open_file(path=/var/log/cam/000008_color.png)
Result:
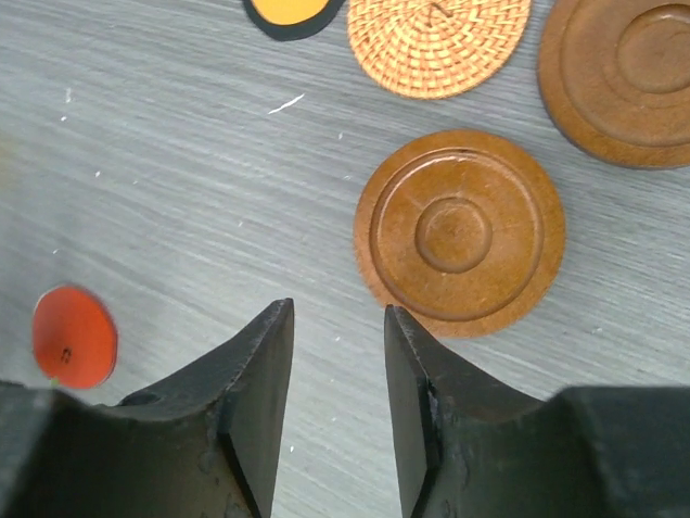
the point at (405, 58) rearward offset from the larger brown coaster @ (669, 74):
4.3 cm
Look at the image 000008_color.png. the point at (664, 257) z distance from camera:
22.4 cm
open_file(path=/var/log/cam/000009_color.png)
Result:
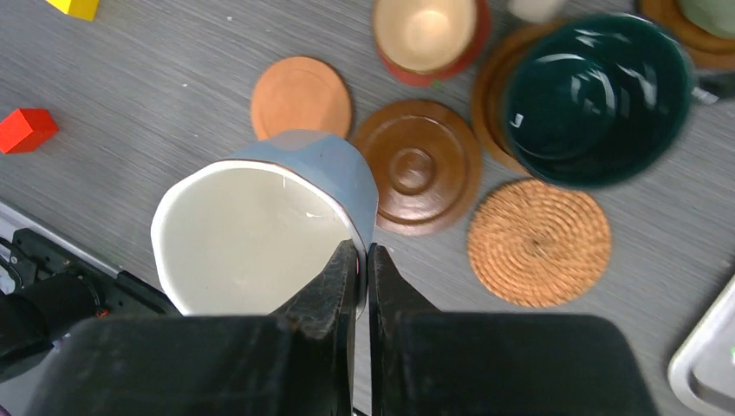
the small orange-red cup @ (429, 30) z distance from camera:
22.9 cm
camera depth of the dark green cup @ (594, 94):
24.4 cm
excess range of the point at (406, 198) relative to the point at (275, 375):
27.7 cm
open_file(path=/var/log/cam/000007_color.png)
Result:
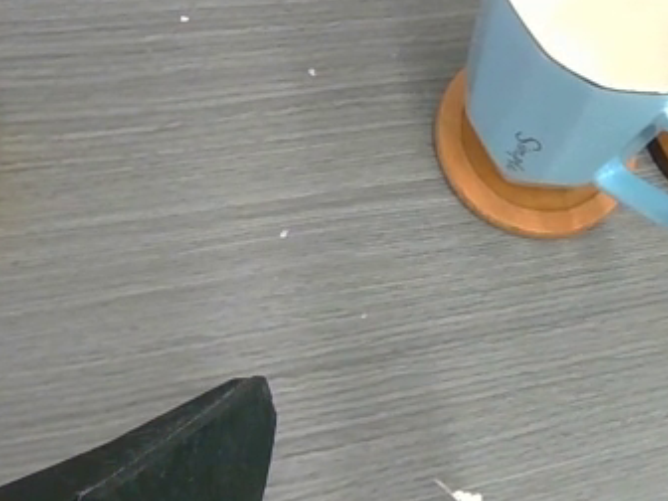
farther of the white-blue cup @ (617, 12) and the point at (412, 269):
the point at (412, 269)
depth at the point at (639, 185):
30.7 cm
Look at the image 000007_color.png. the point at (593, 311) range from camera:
35.0 cm
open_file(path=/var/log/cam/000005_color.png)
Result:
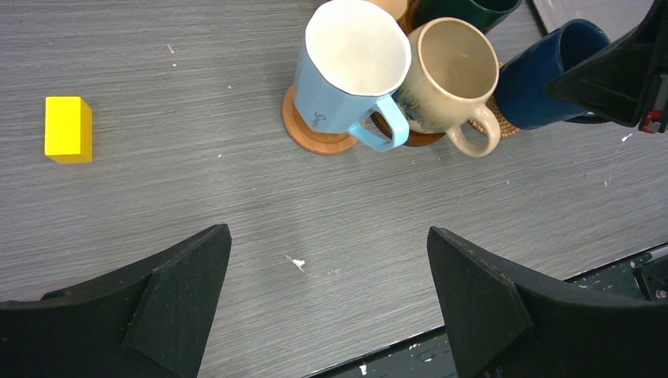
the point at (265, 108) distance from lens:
34.8 cm
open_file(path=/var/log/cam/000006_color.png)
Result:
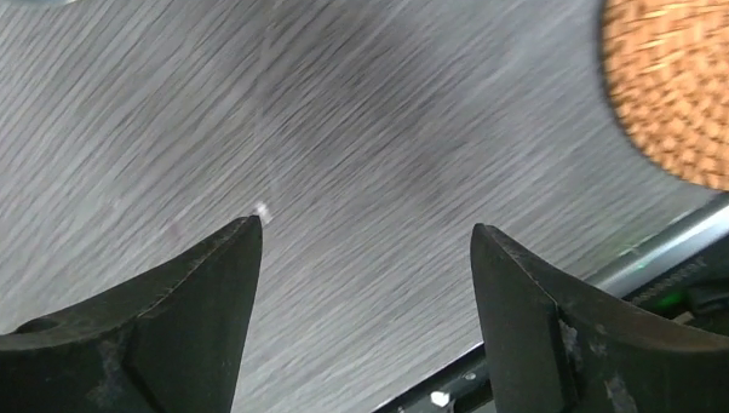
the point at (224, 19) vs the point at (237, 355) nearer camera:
the point at (237, 355)
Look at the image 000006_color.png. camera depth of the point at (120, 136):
17.9 cm
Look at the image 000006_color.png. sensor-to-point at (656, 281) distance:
18.8 cm
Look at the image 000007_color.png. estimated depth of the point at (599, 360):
34.4 cm
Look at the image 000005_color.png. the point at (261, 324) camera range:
30.6 cm
